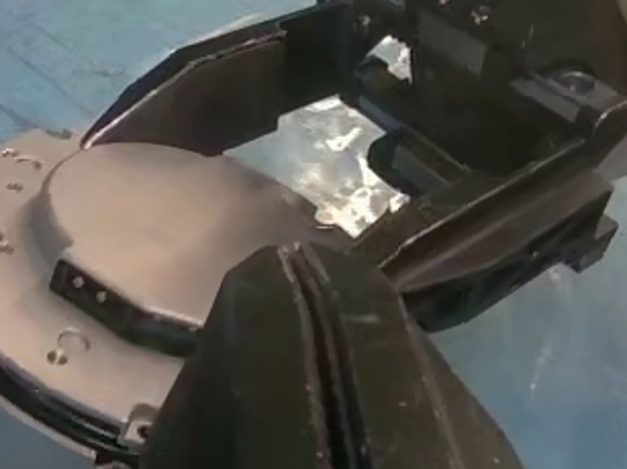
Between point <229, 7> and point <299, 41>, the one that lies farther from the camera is point <229, 7>.
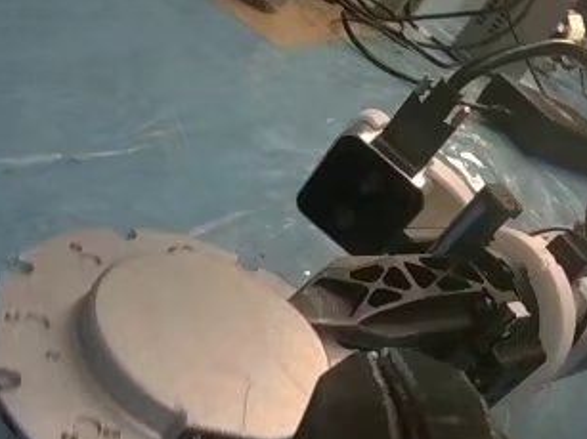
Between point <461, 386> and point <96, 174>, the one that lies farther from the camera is point <96, 174>.
